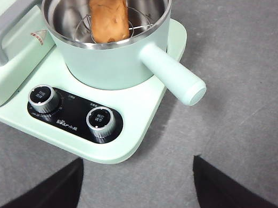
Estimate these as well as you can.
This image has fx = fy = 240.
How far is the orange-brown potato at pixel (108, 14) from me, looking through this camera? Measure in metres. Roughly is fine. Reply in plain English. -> The orange-brown potato at pixel (108, 14) sits 0.28 metres from the camera.
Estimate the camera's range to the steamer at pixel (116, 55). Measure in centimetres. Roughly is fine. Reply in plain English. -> From the lens, the steamer at pixel (116, 55) is about 27 centimetres away.
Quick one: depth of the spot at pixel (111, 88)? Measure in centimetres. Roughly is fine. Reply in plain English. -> The camera sees the spot at pixel (111, 88) at a depth of 32 centimetres.
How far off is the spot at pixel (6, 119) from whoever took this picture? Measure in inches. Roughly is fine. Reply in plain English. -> The spot at pixel (6, 119) lies at roughly 12 inches from the camera.
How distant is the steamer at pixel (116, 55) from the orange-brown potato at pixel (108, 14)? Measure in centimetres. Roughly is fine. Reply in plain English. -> In the real scene, the orange-brown potato at pixel (108, 14) and the steamer at pixel (116, 55) are separated by 5 centimetres, point to point.
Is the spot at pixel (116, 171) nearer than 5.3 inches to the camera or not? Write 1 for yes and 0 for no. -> 0
